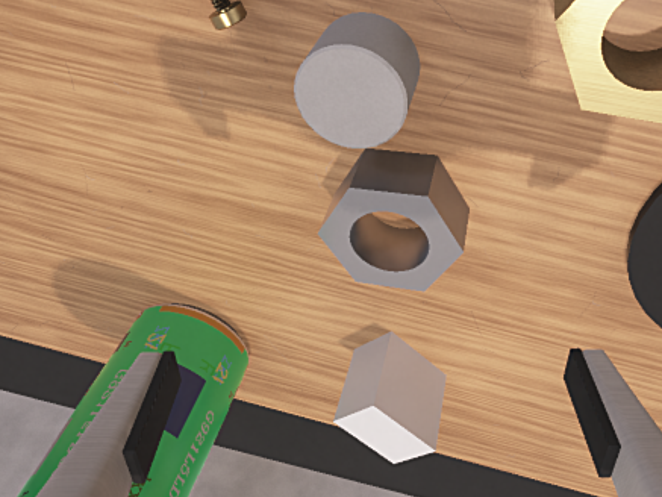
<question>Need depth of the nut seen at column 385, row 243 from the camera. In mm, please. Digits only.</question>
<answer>190</answer>
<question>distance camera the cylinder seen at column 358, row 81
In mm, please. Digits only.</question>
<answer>138</answer>
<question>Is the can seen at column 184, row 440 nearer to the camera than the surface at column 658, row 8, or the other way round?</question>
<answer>surface at column 658, row 8</answer>
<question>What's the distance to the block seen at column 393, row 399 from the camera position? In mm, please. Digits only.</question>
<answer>220</answer>
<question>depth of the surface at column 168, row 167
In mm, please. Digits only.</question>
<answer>206</answer>
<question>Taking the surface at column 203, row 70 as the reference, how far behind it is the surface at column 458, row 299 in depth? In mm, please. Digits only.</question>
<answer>38</answer>
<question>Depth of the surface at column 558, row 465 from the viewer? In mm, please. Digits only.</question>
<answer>271</answer>
